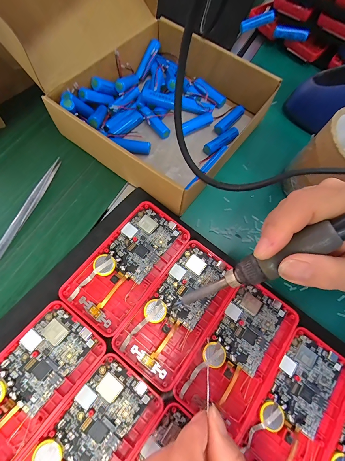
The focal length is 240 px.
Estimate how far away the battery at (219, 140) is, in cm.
29.9
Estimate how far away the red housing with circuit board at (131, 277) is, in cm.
22.3
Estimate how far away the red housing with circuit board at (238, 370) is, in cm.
20.7
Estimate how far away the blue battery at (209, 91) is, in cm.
33.2
